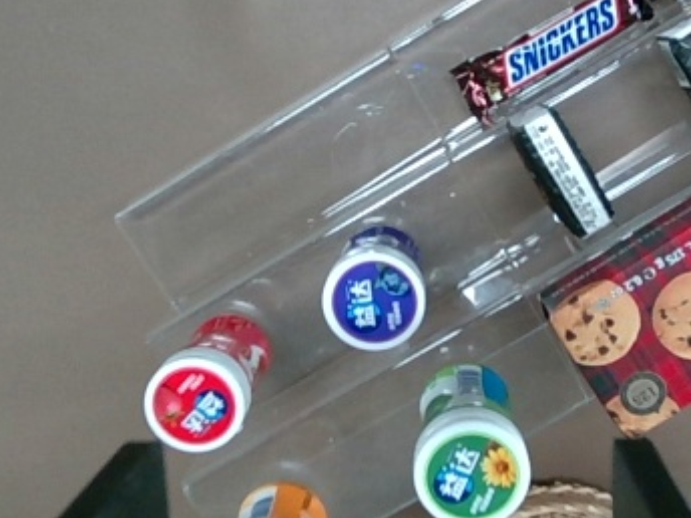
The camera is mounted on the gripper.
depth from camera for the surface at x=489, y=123 approximately 463 mm
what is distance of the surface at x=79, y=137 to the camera approximately 598 mm
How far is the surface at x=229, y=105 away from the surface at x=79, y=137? approximately 110 mm
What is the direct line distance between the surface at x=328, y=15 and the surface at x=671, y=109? approximately 259 mm
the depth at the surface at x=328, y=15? approximately 561 mm
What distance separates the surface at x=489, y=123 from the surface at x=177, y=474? approximately 365 mm
